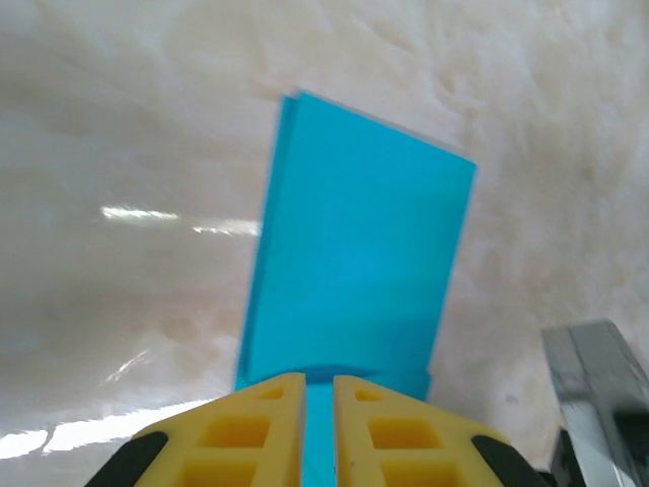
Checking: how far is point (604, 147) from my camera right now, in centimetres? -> Approximately 26.5 cm
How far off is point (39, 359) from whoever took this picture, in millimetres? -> Approximately 101 mm
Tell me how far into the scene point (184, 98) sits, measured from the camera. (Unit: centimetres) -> Approximately 11.1 cm
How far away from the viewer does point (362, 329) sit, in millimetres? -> Approximately 161 mm
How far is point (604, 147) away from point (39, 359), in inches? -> Approximately 12.8 in
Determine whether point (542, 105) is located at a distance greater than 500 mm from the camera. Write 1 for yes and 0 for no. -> 0
